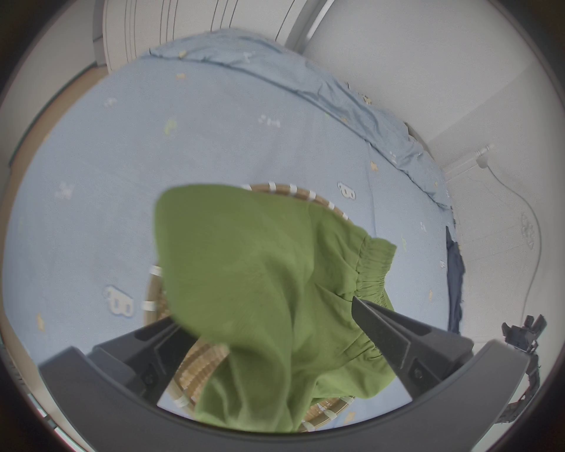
Point 385,225 has a depth from the camera of 0.33 metres.
A straight line from point 384,166 to point 401,160 would be 0.13 metres long.
Point 397,149 appears at a camera distance of 0.46 metres.
From the lens, point 227,105 is about 0.27 metres away.
The distance of point 360,219 from point 227,105 is about 0.38 metres.
